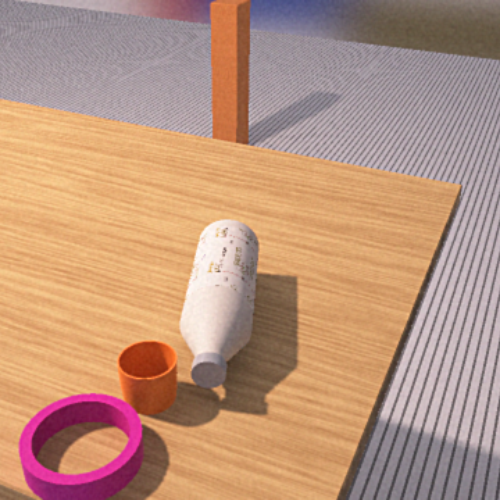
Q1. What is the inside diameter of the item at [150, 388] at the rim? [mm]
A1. 48 millimetres.

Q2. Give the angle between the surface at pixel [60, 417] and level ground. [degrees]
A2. 89 deg.

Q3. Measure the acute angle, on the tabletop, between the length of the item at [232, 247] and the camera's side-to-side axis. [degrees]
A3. 87 deg.

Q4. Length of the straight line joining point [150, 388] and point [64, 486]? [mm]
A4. 106 millimetres.

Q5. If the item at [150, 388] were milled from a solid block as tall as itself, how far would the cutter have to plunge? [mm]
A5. 38 millimetres.

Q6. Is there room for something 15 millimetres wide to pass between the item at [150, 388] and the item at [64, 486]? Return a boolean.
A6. False

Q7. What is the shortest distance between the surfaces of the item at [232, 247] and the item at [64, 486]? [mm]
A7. 55 millimetres.

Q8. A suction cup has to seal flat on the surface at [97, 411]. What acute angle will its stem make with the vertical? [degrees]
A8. 90 deg.

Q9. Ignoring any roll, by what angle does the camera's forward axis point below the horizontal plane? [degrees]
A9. 31 deg.

